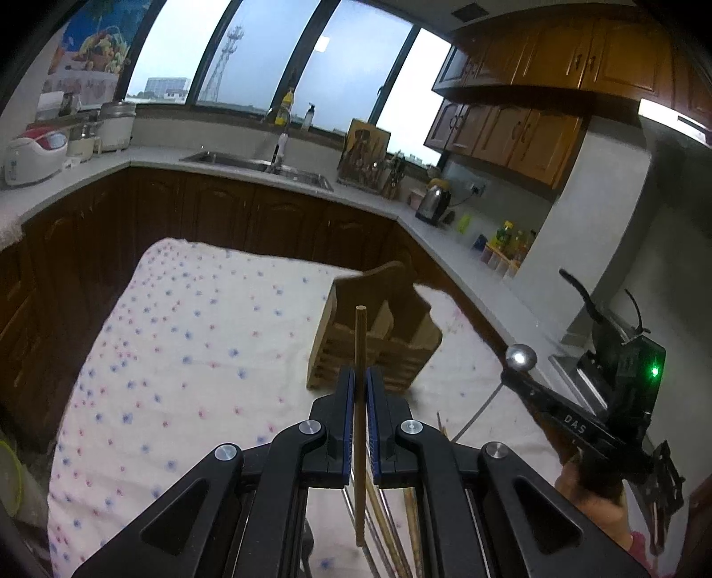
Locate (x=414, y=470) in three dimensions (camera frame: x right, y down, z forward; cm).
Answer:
(1.5, 4.7, 6.5)

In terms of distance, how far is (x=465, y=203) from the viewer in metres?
1.757

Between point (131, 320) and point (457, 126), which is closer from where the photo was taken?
point (131, 320)

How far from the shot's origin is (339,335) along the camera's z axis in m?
0.342

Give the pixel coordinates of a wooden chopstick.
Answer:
(359, 347)

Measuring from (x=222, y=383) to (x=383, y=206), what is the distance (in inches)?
52.69

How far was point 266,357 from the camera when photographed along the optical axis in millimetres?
399

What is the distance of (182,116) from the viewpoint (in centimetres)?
120.0

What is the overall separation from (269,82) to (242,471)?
2.122m

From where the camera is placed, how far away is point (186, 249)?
528 mm

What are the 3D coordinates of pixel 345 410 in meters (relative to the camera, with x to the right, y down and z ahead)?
(-0.005, 0.038, 0.091)

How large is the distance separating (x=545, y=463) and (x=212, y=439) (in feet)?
1.903

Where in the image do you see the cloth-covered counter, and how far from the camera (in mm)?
(178, 338), 351 mm

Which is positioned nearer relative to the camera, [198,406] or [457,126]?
[198,406]

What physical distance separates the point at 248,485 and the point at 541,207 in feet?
5.211

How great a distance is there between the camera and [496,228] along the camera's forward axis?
4.801 feet

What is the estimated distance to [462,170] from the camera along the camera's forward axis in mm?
1832

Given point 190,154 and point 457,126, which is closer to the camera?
point 190,154

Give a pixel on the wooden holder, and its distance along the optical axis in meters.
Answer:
(378, 329), 0.374 meters

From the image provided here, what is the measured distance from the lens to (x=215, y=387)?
1.040ft
